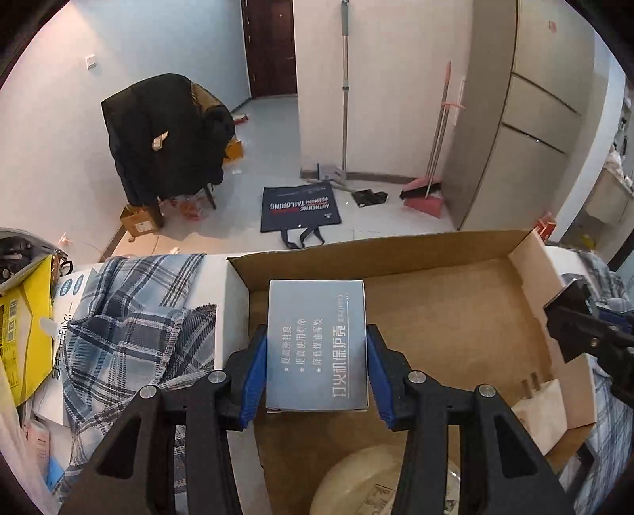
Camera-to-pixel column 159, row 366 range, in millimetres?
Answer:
123
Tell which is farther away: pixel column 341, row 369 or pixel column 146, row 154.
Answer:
pixel column 146, row 154
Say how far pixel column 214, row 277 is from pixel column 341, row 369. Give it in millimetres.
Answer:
132
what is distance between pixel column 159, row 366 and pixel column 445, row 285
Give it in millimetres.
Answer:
206
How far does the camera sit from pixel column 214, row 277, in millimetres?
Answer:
185
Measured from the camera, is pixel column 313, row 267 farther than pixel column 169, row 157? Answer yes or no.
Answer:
no
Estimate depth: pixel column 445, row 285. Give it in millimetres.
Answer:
161
